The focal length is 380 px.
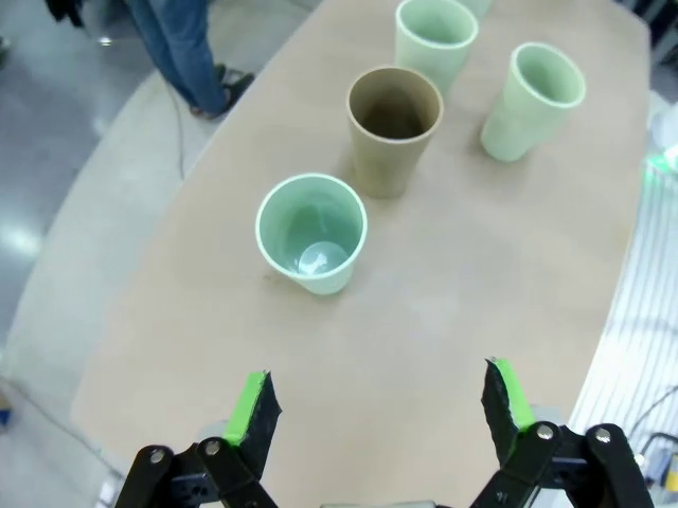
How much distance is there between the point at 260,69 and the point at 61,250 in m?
1.24

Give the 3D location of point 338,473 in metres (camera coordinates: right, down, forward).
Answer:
(-0.003, 0.250, 0.406)

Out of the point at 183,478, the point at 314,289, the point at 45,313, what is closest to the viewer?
the point at 183,478

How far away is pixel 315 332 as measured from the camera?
0.44 m

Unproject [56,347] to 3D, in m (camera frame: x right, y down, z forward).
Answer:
(-1.255, 0.381, 1.339)

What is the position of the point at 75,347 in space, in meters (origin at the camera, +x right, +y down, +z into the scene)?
(-1.134, 0.369, 1.342)

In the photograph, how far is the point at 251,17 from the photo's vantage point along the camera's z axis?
5.507ft

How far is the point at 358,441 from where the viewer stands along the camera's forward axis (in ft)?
1.36

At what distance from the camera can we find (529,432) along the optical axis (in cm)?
8.8

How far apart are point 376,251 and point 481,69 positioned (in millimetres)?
340

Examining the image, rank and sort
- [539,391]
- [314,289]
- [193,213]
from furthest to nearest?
[193,213] > [539,391] > [314,289]

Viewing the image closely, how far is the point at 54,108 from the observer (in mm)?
1604

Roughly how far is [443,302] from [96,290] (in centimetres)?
149.3

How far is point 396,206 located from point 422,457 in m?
0.31

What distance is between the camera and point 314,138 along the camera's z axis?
49.5cm

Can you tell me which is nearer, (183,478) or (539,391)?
(183,478)

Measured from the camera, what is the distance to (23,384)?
1.29m

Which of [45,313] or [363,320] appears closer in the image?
[363,320]

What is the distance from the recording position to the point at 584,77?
0.52 metres

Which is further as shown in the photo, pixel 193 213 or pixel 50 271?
pixel 50 271

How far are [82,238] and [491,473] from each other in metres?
1.73

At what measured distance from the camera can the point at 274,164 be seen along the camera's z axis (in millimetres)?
488

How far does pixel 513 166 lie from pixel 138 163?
156.8 cm
